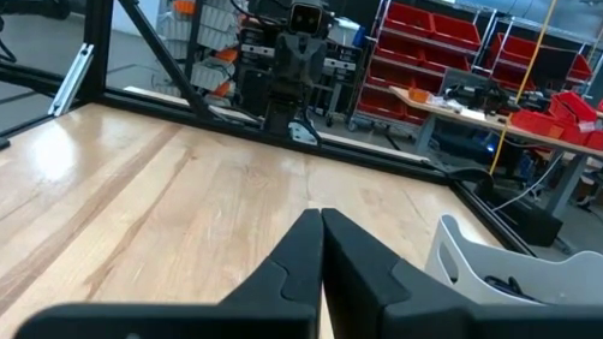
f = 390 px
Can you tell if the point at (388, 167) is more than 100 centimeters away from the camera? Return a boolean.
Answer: false
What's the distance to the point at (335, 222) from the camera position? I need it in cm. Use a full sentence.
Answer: The distance between the camera and the point at (335, 222) comes out to 9.3 centimeters.
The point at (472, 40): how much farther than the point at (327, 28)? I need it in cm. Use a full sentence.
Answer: Along the viewing axis, the point at (472, 40) lies beyond the point at (327, 28) by 318.8 centimeters.
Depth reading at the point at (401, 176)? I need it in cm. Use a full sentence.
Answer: From the lens, the point at (401, 176) is about 76.0 centimeters away.
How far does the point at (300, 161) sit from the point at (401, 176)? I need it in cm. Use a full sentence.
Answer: The actual distance between the point at (401, 176) and the point at (300, 161) is close to 20.8 centimeters.
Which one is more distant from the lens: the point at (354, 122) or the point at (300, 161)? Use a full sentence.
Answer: Looking at the point at (354, 122) and the point at (300, 161), the one further back is the point at (354, 122).
